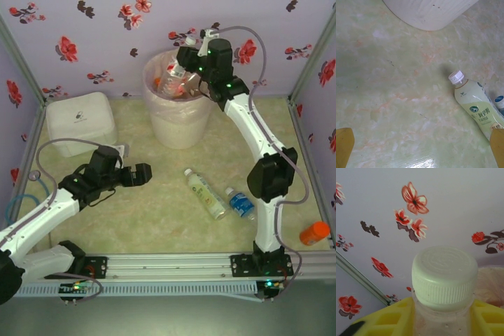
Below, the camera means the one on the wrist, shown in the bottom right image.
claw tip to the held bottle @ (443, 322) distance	2 cm
